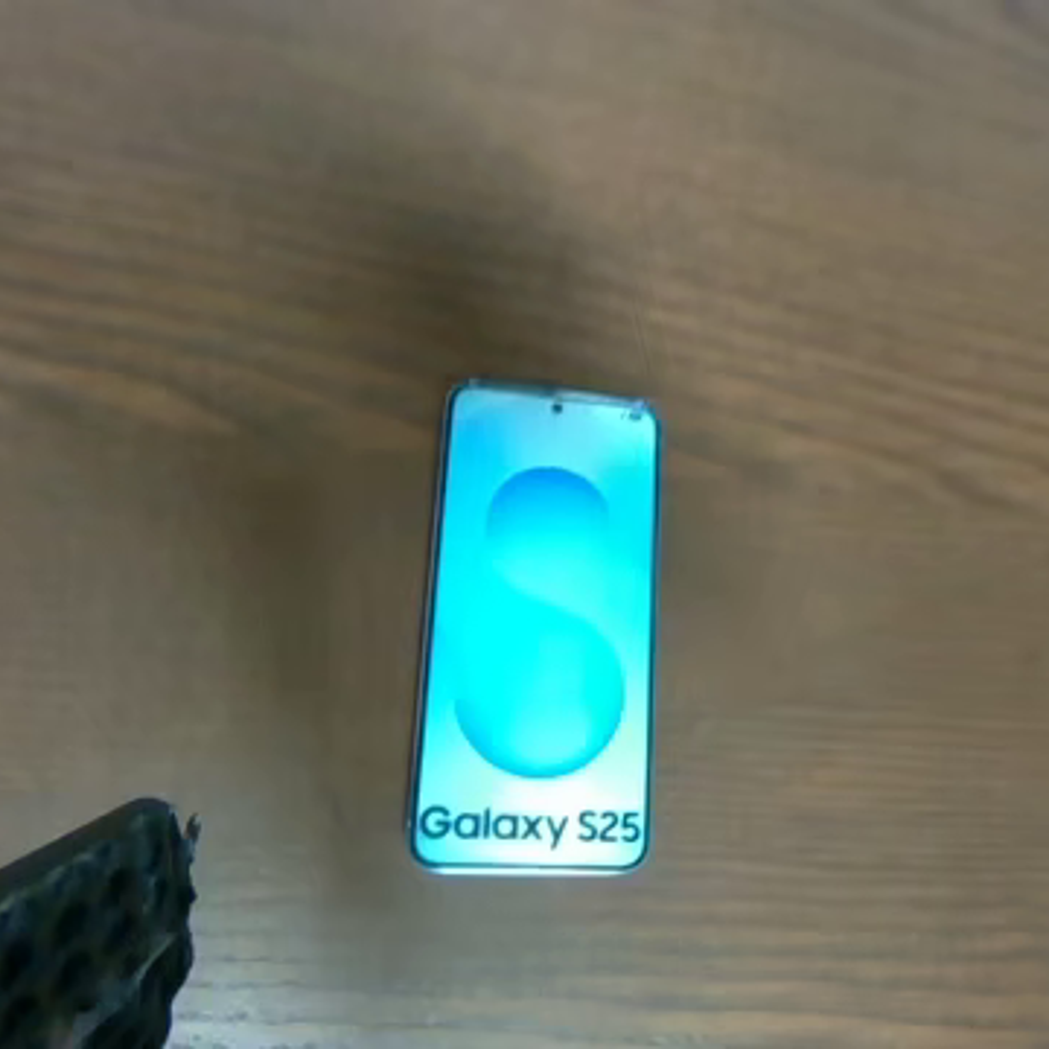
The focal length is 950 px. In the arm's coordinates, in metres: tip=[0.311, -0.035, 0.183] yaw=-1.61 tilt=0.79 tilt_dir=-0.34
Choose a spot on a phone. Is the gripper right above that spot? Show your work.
Phone: at (531, 741)
Spot straight below the gripper: (442, 827)
Error right in the picture ≈ 0.024 m
Error up in the picture ≈ 0.024 m
Picture right, in the arm's axes = (cos(yaw), sin(yaw)) = (cos(-1.61), sin(-1.61)) = (-0.039, -0.999)
Picture up, in the arm's axes = (-sin(yaw), cos(yaw)) = (0.999, -0.039)
Move = error right × picture right + error up × picture up = 0.024 × (-0.039, -0.999) + 0.024 × (0.999, -0.039) = (0.023, -0.025) m
Target = tip + move = (0.311, -0.035) + (0.023, -0.025) = (0.334, -0.060) m
Length of the move = √(0.023² + (-0.025)²) = 0.034 m
Lined up (within 0.02 m)? 0.034 ≥ 0.02, so no
